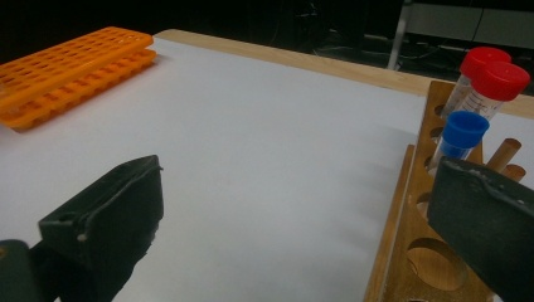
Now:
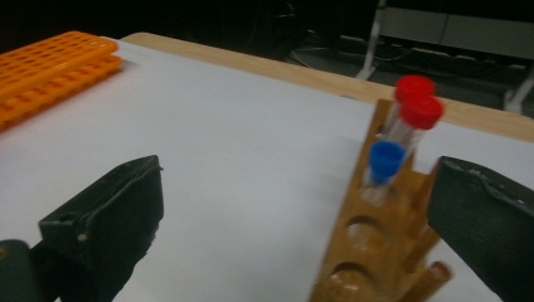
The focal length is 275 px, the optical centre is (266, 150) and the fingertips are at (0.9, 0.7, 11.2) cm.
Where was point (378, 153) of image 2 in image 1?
[455, 124]
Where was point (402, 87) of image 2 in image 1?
[473, 59]
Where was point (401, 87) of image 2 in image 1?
[471, 59]
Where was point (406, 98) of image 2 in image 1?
[477, 70]
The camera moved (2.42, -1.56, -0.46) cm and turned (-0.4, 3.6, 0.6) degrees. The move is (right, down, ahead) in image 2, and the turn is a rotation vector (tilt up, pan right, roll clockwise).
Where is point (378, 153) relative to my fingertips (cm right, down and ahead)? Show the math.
Match in image 1: (455, 124)
Lens distortion: small
With the camera's turn undone = (455, 124) rotated by (0.4, -3.6, -0.6) degrees = (430, 121)
Shift in x = 430 − 378 = 52 px
Pixels from centre = 430 − 266 = 164 px
Depth = (focal length × move right − pixels from centre × move ahead) / shift = (275 × 2.42 − 164 × (-0.46)) / 52 = (665.5 − (-75.44)) / 52 = 740.94 / 52 = 14.2 cm
Right of the camera = (x − centre x) × depth / focal length = (378 − 266) × 14.2 / 275 = 5.8 cm
Down from the camera = (y − centre y) × depth / focal length = (153 − 150) × 14.2 / 275 = 0.2 cm
From the fingertips = (right, down, depth) − fingertips = (5.8, 0.2, 14.2) − (0.9, 0.7, 11.2) = (4.9, -0.5, 3.0) cm
Is that point where the fingertips would close? no
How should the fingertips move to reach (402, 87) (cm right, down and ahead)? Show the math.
Match in image 1: (473, 59)
Lens distortion: small
With the camera's turn undone = (473, 59) rotated by (0.4, -3.6, -0.6) degrees = (447, 59)
Shift in x = 447 − 402 = 45 px
Pixels from centre = 447 − 266 = 181 px
Depth = (focal length × move right − pixels from centre × move ahead) / shift = (275 × 2.42 − 181 × (-0.46)) / 45 = (665.5 − (-83.26)) / 45 = 748.76 / 45 = 16.6 cm
Right of the camera = (x − centre x) × depth / focal length = (402 − 266) × 16.6 / 275 = 8.2 cm
Down from the camera = (y − centre y) × depth / focal length = (87 − 150) × 16.6 / 275 = -3.8 cm
From the fingertips = (right, down, depth) − fingertips = (8.2, -3.8, 16.6) − (0.9, 0.7, 11.2) = (7.3, -4.5, 5.4) cm
Is that point where the fingertips would close? no
